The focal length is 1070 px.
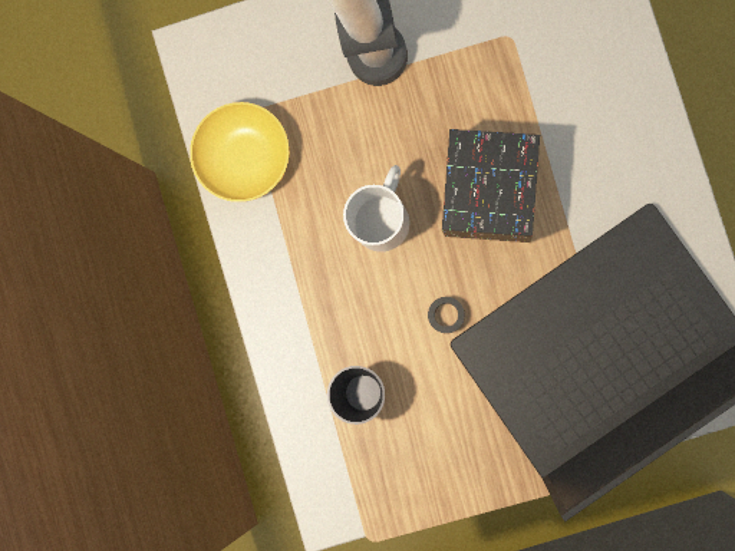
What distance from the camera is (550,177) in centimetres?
145.2

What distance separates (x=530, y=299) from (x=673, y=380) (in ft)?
0.720

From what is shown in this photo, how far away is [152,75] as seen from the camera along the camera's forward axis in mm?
2354

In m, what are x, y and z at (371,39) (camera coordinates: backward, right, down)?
(-1.323, 0.005, -0.291)

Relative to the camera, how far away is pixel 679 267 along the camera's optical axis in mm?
1410

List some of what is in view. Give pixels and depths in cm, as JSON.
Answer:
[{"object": "mug", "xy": [378, 214], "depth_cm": 147.3}, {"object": "bowl", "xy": [239, 152], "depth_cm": 150.3}, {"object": "box", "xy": [490, 185], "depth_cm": 137.5}]

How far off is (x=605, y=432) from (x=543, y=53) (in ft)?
1.718

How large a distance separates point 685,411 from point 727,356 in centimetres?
14.4

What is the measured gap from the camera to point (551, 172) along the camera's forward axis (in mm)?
1452

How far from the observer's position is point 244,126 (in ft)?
4.926

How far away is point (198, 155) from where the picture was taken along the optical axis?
1.488 meters

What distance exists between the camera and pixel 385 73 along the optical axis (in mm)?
1454

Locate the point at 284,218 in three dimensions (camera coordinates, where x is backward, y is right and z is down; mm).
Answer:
(-1492, -114, -79)

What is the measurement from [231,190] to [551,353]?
1.619 ft

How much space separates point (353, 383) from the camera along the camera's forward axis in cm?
146.0
